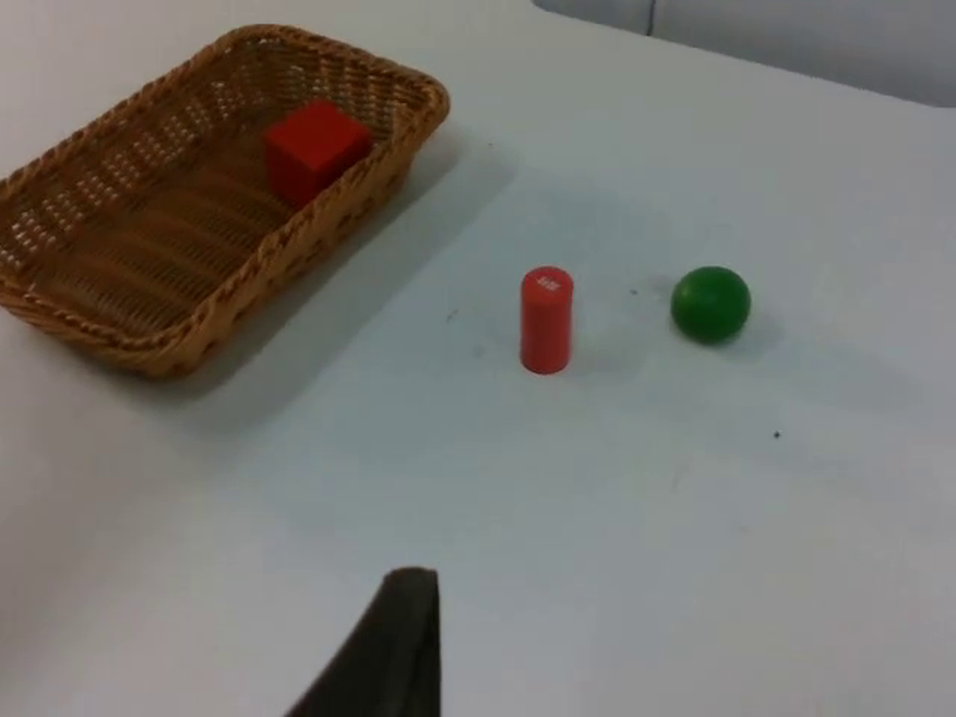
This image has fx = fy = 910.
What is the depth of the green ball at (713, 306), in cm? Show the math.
True span ≈ 4.3 cm
Opposite edges: (671, 306), (750, 306)
Apparent span = 750 − 671 = 79 px
Distance = focal length × true span ÷ apparent span = 910 × 4.3 ÷ 79 = 49.5 cm
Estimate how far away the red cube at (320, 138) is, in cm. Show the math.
True span ≈ 6.7 cm
Opposite edges: (269, 180), (348, 116)
Apparent span = √((348 − 269)² + (180 − 116)²) = 102 px
Distance = focal length × true span ÷ apparent span = 910 × 6.7 ÷ 102 = 59.8 cm
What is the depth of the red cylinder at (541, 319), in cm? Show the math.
True span ≈ 2.7 cm
Opposite edges: (522, 319), (571, 320)
Apparent span = √((571 − 522)² + (320 − 319)²) = 49 px
Distance = focal length × true span ÷ apparent span = 910 × 2.7 ÷ 49 = 50.1 cm
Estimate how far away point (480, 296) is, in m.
0.566
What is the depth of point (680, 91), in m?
0.703
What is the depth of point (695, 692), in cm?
39.6
